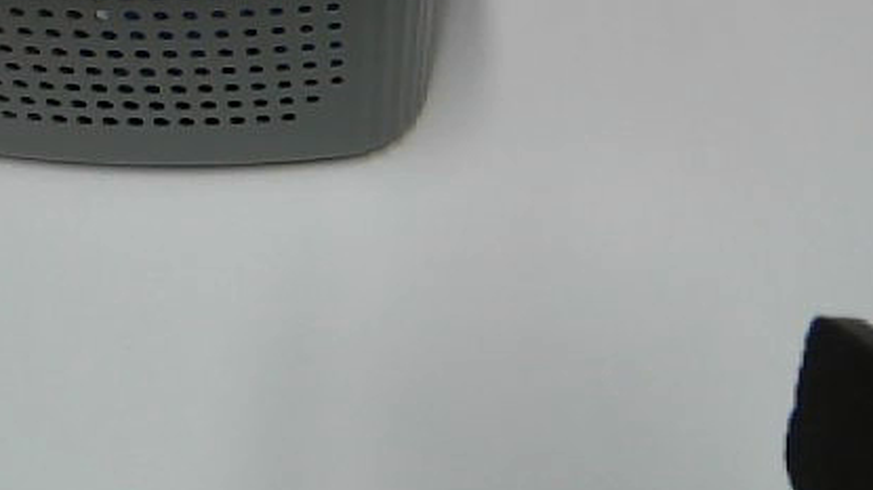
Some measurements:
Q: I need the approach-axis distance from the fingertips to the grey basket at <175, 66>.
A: 27.7 centimeters
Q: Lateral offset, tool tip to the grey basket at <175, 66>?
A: Left 7.3 centimeters
